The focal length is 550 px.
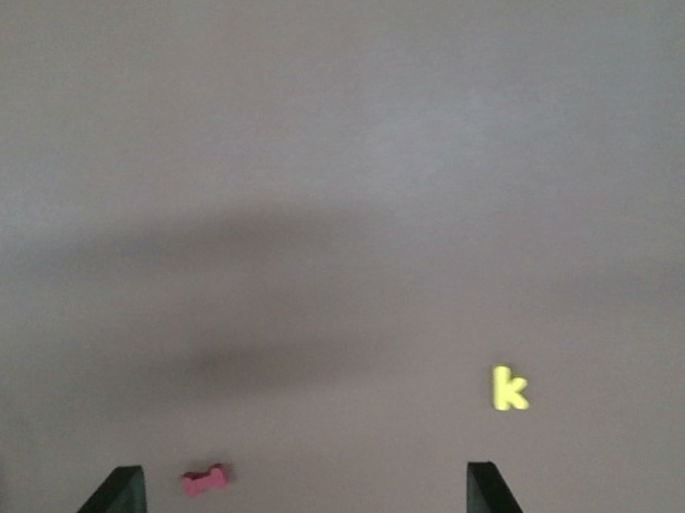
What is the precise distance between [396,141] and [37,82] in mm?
246

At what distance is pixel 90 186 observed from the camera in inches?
14.85

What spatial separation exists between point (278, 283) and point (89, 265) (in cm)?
13.4

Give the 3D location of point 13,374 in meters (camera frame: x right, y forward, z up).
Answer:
(-0.240, 0.393, -0.086)

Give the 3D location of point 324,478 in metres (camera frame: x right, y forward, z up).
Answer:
(-0.013, 0.406, -0.168)

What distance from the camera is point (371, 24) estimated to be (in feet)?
1.201

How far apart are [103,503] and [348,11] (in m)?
0.331

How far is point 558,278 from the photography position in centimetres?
38.9

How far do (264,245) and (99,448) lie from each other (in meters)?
0.198

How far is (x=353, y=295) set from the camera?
38.9 centimetres

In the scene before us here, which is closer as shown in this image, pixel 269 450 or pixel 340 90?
pixel 340 90

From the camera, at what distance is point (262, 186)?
1.242 feet

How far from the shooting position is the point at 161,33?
365mm

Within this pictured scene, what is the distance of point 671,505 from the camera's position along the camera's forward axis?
0.412 m

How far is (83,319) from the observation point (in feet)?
1.274

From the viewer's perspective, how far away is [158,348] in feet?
1.285

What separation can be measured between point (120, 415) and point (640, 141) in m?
0.420

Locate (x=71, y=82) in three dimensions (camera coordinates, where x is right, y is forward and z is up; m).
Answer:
(-0.183, 0.368, 0.117)

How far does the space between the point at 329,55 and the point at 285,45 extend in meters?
0.030

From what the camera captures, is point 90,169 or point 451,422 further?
point 451,422

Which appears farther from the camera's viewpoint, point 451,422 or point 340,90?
point 451,422
